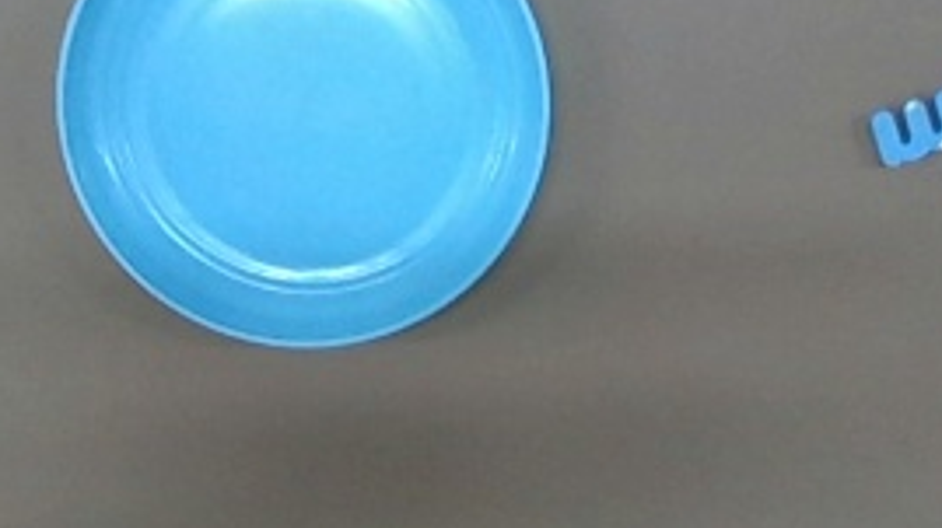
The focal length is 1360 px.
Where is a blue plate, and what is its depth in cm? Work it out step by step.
Pixel: (302, 68)
Endpoints: (57, 101), (548, 101)
Apparent span = 548 - 57 = 491 px
True span ~ 19.7 cm
Depth = focal length * true span / apparent span = 1360 * 19.7 / 491 = 54.6 cm
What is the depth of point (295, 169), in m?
0.562
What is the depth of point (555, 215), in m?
0.574
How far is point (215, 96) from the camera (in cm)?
55.8
